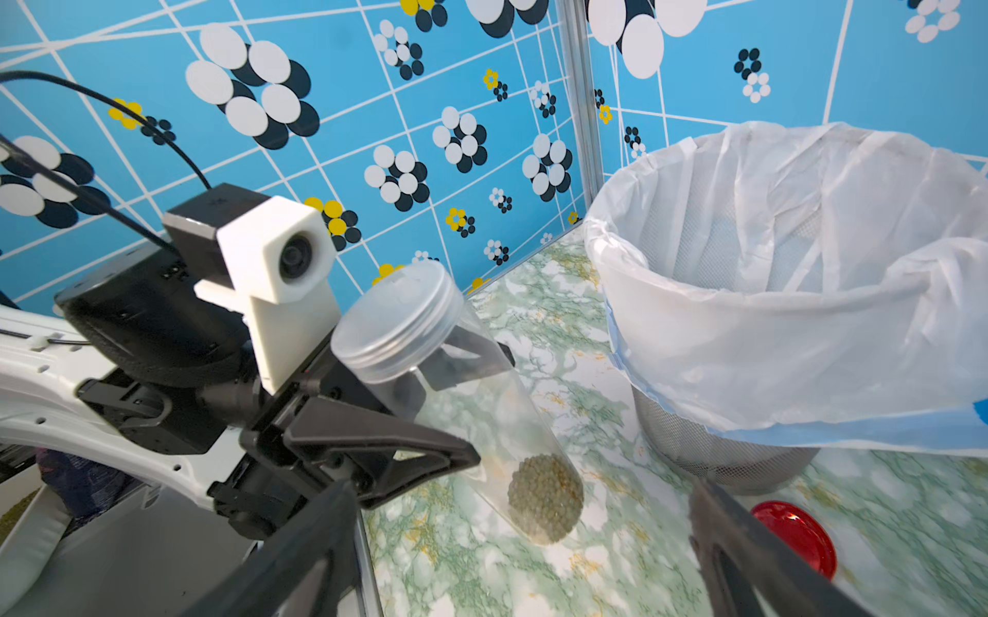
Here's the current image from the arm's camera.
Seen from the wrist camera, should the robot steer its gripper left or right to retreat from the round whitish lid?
Right
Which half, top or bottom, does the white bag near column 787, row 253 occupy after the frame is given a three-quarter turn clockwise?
Top
